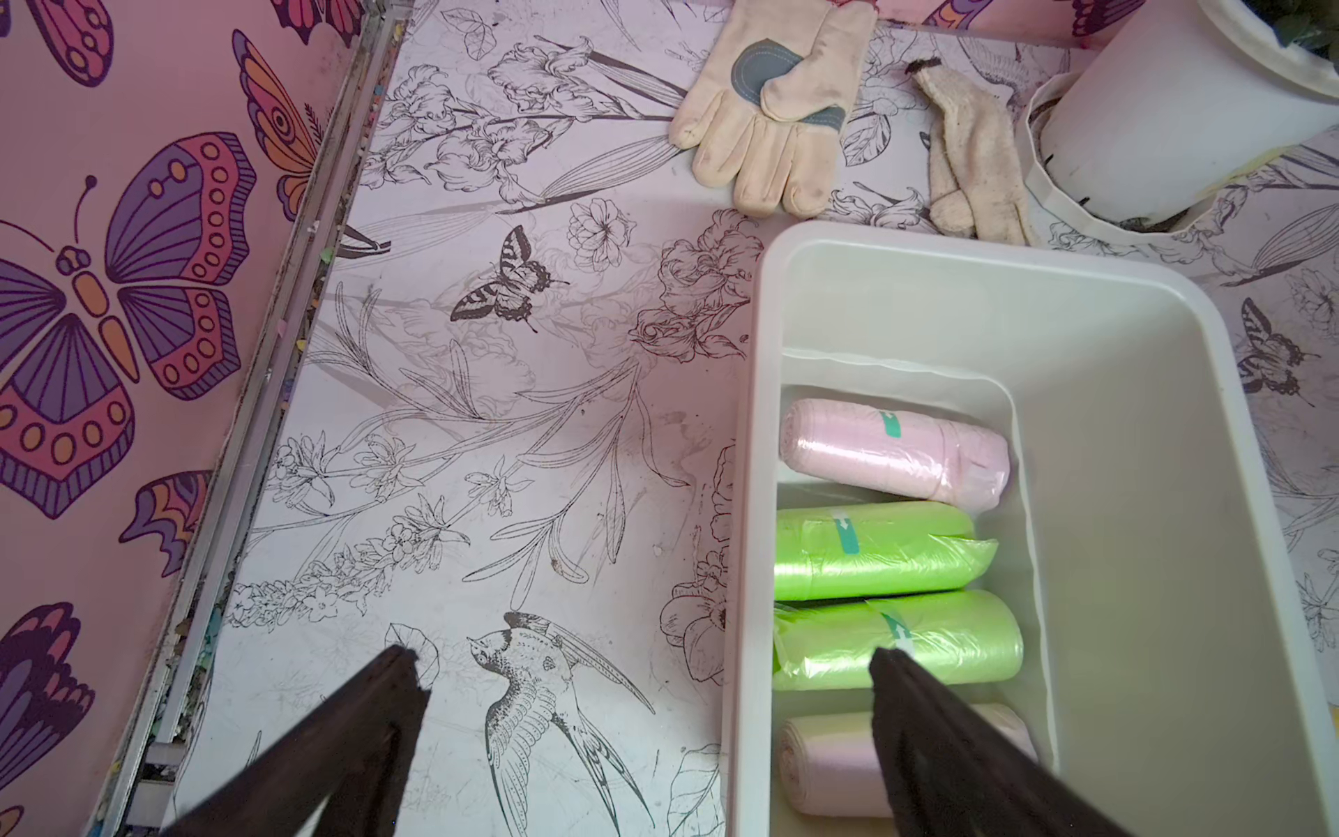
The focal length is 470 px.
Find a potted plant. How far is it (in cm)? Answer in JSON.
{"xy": [1151, 158], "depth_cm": 32.9}
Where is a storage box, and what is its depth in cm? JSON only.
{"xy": [1164, 692], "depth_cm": 20.8}
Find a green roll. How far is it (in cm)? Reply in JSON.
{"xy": [881, 547], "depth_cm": 27.6}
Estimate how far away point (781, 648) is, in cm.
25.4
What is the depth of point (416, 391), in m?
0.34
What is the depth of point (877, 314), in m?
0.26
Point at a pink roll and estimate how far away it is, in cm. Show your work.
Pixel: (895, 451)
Opposite edges: (885, 491), (904, 411)
Span in pixels = sqrt((904 - 885)^2 + (491 - 411)^2) = 82 px
Real span ≈ 5.0 cm
Depth = focal length * real span / span in pixels = 470 * 5.0 / 82 = 28.7 cm
